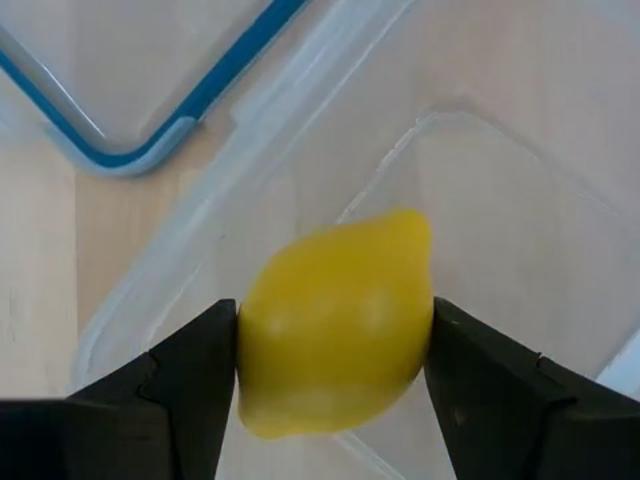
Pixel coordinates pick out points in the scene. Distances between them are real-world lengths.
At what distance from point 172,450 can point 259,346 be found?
27 mm

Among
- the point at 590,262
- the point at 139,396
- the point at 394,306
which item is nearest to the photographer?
the point at 139,396

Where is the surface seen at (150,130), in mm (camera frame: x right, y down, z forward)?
(-68, -44, 169)

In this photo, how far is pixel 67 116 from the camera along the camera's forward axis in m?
0.173

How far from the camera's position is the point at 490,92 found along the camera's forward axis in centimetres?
16.0

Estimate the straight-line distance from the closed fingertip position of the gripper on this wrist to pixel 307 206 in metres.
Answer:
0.064

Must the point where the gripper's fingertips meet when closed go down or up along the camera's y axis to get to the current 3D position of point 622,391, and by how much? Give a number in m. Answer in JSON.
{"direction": "down", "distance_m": 0.031}

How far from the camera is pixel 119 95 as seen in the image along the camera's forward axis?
17.2cm

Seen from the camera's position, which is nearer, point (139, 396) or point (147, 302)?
point (139, 396)

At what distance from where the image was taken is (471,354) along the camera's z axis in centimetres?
8.1

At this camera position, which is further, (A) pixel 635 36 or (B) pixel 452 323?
(A) pixel 635 36

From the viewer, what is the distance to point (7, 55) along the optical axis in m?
0.176

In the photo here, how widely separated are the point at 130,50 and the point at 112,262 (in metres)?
0.087

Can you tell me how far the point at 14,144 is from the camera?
0.177 meters

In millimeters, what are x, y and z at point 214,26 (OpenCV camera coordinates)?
(-42, -85, 170)

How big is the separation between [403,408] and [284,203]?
0.086 metres

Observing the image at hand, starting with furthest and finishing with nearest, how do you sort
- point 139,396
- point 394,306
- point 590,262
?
point 590,262
point 394,306
point 139,396

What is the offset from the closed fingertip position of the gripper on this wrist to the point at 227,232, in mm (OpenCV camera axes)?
(-39, -23, 56)

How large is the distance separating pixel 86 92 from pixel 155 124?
35 millimetres

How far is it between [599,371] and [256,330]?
12.9 cm

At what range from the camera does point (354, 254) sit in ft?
0.299

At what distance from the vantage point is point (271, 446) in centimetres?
15.9

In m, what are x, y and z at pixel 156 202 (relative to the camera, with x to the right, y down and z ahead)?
(-0.066, -0.015, 0.170)

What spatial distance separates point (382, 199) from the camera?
161mm

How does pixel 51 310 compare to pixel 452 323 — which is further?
pixel 51 310

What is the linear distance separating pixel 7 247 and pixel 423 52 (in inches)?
7.34

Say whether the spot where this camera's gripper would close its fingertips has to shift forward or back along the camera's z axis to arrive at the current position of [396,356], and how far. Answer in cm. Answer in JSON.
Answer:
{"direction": "back", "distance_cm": 2.4}
